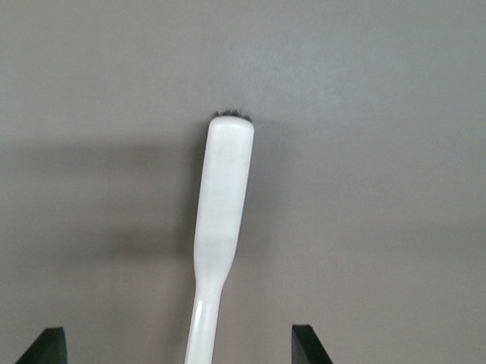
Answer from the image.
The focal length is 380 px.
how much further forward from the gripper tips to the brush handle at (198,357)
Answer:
0.158 meters
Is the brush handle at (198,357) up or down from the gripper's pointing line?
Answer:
down
